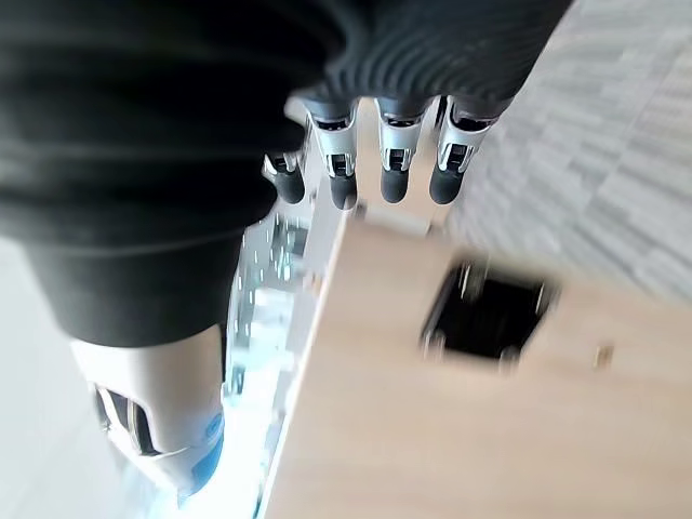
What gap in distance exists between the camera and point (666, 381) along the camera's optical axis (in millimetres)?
172

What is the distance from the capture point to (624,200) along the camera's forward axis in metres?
0.92

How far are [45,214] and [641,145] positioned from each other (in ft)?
4.05

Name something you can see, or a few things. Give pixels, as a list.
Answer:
- latch (487, 319)

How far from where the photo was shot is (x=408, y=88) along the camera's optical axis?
75 millimetres

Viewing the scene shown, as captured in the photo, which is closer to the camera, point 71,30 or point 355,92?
point 71,30

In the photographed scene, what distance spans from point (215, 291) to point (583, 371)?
0.18 m

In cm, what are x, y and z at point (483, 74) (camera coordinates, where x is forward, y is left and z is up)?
(7.4, -3.3, 4.4)

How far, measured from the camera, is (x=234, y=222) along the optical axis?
0.06 m

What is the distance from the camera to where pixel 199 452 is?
0.10m

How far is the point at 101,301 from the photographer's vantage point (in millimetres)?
61

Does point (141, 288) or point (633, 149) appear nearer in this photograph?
point (141, 288)

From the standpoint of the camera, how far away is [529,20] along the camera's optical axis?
0.203 ft

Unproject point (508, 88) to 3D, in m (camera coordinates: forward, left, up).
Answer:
(0.082, -0.043, 0.045)

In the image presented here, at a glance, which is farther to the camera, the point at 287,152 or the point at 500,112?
the point at 500,112

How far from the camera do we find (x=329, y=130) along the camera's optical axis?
13.3cm

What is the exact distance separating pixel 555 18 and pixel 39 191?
9.2 cm
